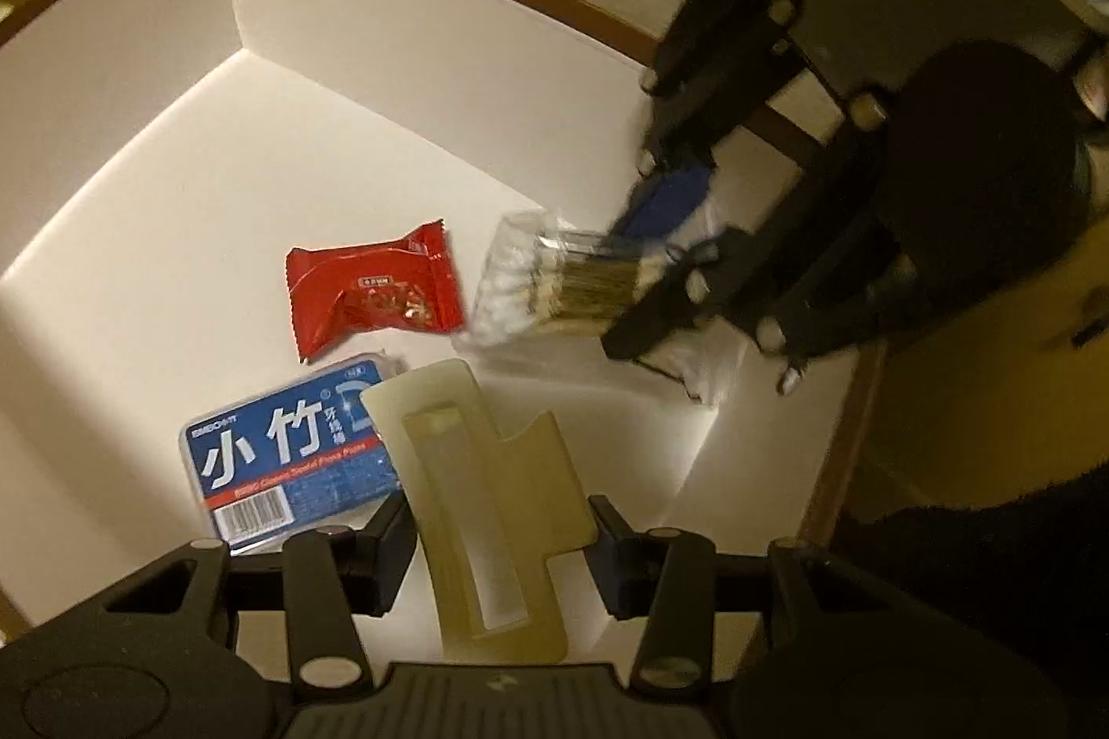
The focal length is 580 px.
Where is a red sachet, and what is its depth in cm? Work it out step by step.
Position in the image: (374, 293)
Edges: (290, 308), (455, 274)
Span in pixels = √((455 − 290)² + (308 − 274)²) = 168 px
True span ≈ 6.9 cm
Depth = focal length × true span / span in pixels = 580 × 6.9 / 168 = 23.8 cm
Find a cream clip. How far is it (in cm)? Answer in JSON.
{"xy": [491, 492], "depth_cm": 14.3}
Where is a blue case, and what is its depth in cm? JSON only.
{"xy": [284, 457], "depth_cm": 18.7}
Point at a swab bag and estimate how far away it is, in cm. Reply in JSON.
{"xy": [553, 281], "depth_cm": 17.1}
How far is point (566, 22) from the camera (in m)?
0.180
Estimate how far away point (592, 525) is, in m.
0.138
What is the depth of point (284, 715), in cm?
5.2
